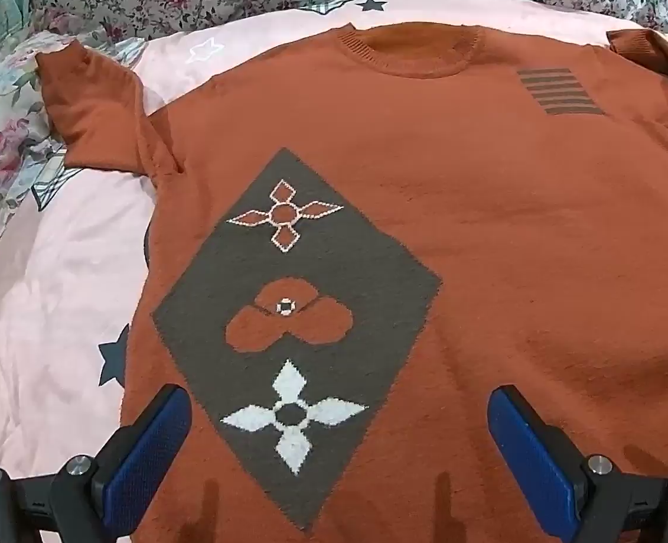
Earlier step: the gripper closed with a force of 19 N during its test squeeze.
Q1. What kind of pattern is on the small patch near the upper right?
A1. Dark horizontal stripes

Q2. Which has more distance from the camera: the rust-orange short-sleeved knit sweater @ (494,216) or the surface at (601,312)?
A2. the rust-orange short-sleeved knit sweater @ (494,216)

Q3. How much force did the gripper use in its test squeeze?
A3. 19 N

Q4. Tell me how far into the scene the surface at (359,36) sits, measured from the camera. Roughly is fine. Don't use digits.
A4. fourteen inches

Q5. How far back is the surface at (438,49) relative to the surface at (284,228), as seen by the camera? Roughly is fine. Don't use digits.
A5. four inches

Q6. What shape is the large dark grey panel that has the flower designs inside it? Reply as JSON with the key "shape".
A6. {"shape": "diamond"}

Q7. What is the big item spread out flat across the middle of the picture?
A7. It is a rust-orange knit sweater.

